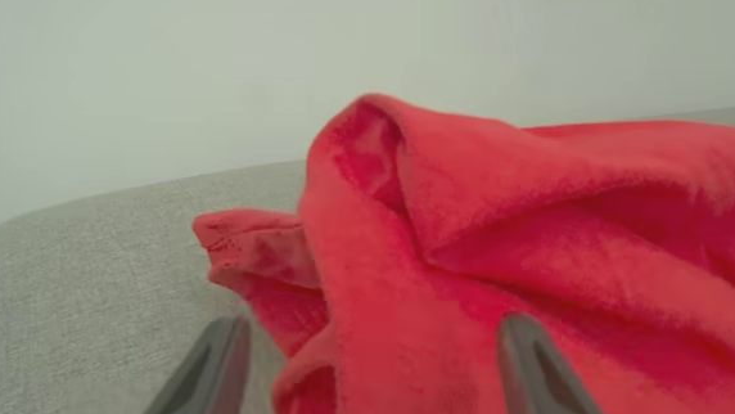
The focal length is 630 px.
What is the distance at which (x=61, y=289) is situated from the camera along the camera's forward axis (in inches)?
8.80

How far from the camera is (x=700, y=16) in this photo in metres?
0.532

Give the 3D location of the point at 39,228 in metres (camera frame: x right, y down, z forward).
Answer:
(-0.133, 0.009, 0.265)

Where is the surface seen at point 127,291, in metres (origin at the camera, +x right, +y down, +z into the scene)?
(-0.083, 0.029, 0.222)

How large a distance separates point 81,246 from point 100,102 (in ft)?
0.620

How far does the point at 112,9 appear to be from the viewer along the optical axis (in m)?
0.391

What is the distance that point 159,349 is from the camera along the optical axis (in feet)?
0.648

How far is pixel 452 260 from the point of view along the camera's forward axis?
0.143 metres

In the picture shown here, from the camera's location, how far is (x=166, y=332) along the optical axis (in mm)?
205

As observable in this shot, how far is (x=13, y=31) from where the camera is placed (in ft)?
1.247

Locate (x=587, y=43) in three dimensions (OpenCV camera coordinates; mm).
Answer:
(171, -125, 510)

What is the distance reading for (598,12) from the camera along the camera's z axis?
0.499 meters

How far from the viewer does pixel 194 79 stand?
424 millimetres

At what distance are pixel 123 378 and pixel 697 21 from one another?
1.728 feet
